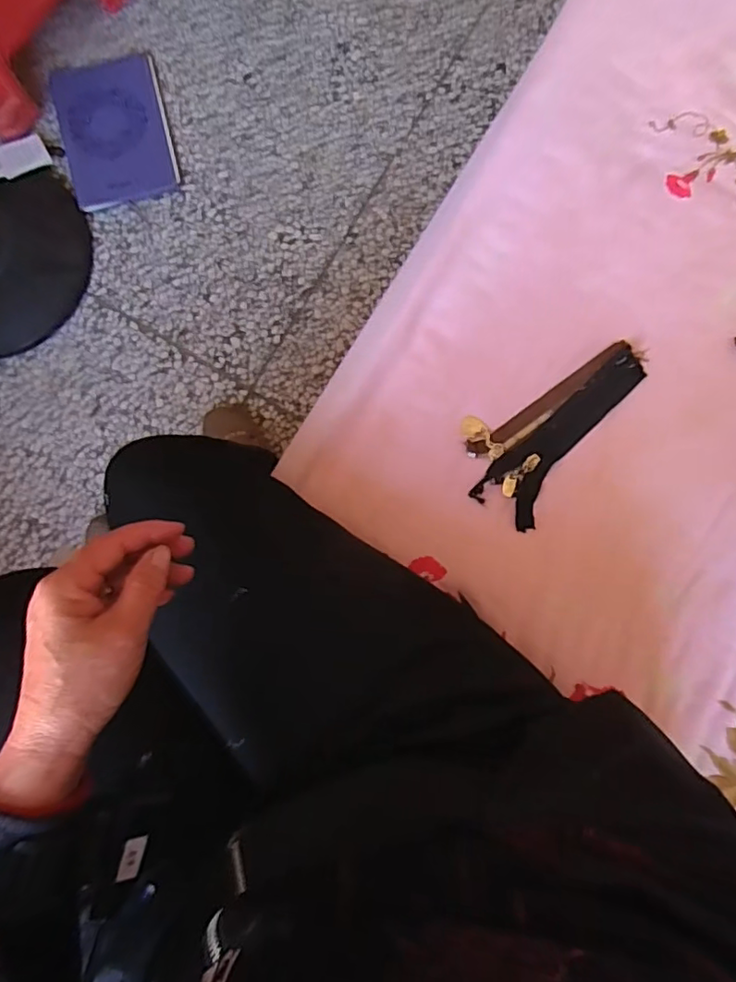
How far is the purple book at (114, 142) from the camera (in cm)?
103.3
